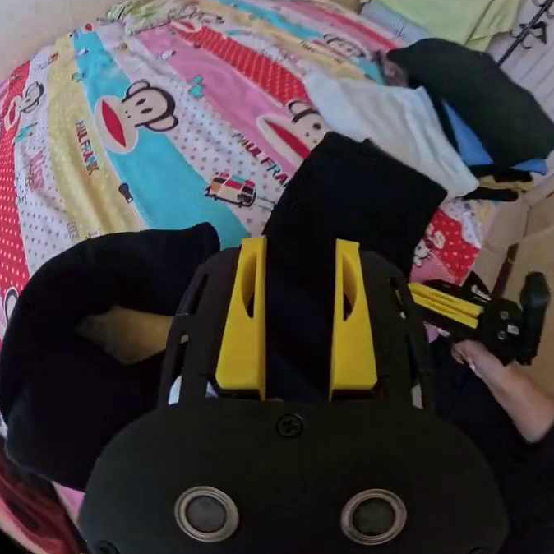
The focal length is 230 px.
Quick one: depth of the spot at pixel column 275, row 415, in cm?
about 5.3 cm
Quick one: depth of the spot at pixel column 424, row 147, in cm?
about 32.7 cm
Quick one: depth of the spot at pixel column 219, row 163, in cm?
about 32.3 cm
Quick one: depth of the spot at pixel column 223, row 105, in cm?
about 35.4 cm
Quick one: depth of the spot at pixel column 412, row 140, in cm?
about 32.9 cm
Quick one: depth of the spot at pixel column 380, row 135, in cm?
about 32.4 cm
